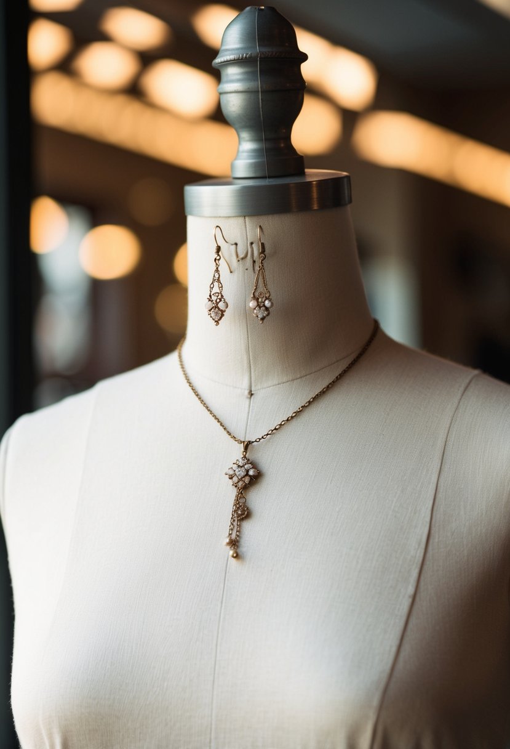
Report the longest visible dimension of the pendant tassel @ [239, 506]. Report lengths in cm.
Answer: approximately 7.2 cm
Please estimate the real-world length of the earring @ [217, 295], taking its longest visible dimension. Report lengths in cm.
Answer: approximately 6.2 cm
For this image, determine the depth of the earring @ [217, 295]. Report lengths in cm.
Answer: approximately 75.8 cm
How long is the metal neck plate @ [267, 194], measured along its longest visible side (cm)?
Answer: approximately 10.2 cm
